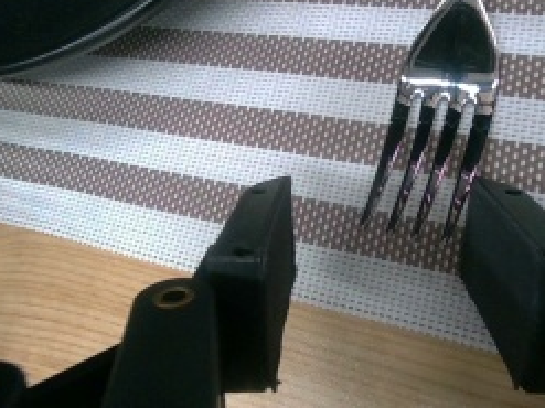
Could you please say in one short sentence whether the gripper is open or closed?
The gripper is open.

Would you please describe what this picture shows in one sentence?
A robot's black gripper is positioned over a wooden surface with a brown and white striped mat, on which a shiny metal fork lies, with part of a dark, round-edged object at the top left.

i need the depth for the fork at (451,54)
112 millimeters

Looking from the camera, how much further away is the spot at pixel (122,95) than the spot at pixel (257,360)?
81 millimeters

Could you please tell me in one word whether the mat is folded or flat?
Flat

